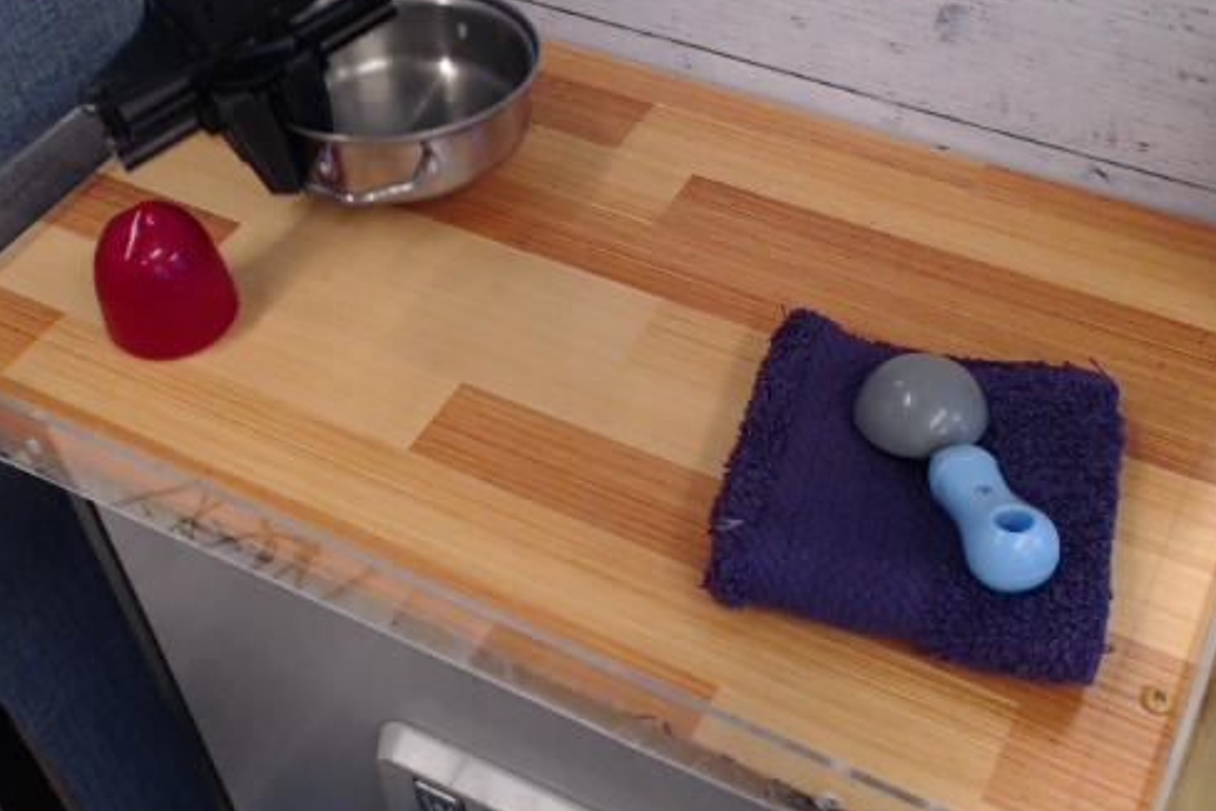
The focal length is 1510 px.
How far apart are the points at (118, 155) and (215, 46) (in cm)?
4.6
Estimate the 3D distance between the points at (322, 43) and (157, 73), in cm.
5.7
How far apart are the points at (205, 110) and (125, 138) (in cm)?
2.6
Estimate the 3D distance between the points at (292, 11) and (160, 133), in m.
0.055
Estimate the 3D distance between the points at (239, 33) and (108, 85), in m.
0.041
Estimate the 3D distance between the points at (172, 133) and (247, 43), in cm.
3.9
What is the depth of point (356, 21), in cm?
48.8
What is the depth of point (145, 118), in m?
0.464
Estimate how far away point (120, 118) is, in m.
0.454
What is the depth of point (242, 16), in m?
0.450
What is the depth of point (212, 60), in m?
0.453
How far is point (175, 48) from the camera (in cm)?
45.5
